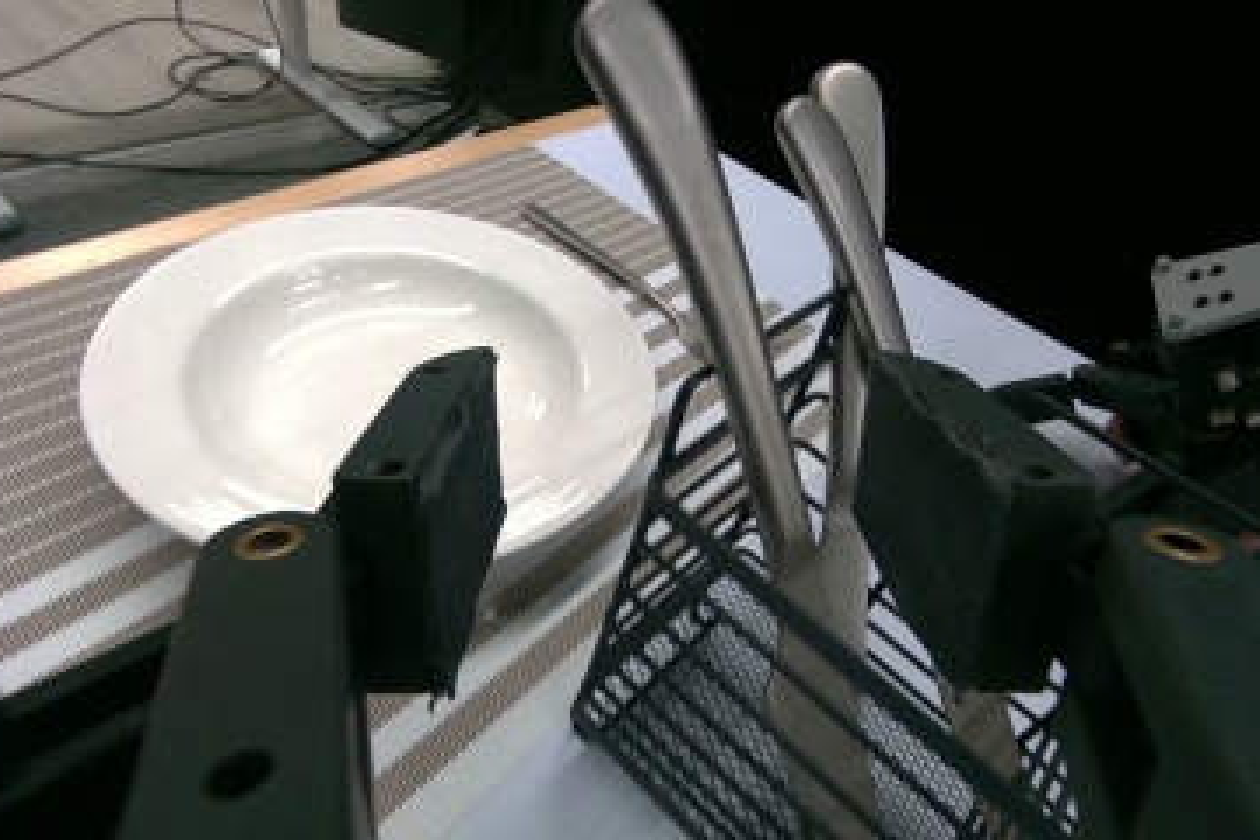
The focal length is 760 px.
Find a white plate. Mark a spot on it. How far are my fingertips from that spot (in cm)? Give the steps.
Where the fingertips would meet: at (666, 387), depth ≈ 10.8 cm
White plate: at (260, 341), depth ≈ 31.8 cm
Forward = object depth - fingertip depth = 31.8 - 10.8 = 21.0 cm
Right of the fingertips ≈ -16.1 cm
Down from the fingertips ≈ -2.9 cm
Distance = √(forward² + right² + down²) = √(21.0² + (-16.1)² + (-2.9)²) = 26.6 cm
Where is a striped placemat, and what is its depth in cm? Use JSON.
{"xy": [36, 572], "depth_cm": 24.4}
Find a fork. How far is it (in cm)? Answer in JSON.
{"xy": [547, 218], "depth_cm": 45.1}
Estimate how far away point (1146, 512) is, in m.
0.29
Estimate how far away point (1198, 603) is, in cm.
6.4
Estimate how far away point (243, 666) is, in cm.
5.7
